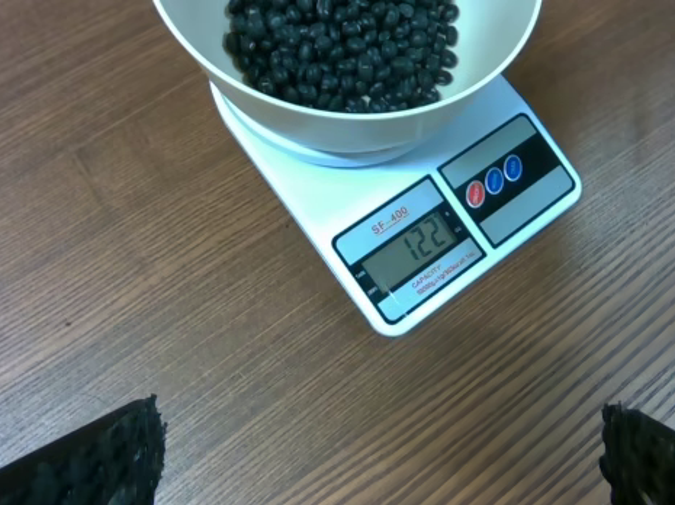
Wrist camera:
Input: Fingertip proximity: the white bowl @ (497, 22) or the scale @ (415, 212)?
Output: The scale.
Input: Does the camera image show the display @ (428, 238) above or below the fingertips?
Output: Above.
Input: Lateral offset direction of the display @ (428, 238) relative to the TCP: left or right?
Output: Right.
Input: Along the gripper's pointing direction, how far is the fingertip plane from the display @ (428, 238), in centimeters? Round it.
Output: 17 centimetres.
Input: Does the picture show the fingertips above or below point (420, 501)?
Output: Above.
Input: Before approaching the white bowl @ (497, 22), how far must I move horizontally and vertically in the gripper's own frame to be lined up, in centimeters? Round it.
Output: Right by 5 centimetres, up by 8 centimetres.
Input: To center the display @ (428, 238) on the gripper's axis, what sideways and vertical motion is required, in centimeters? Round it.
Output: Right by 2 centimetres, down by 3 centimetres.
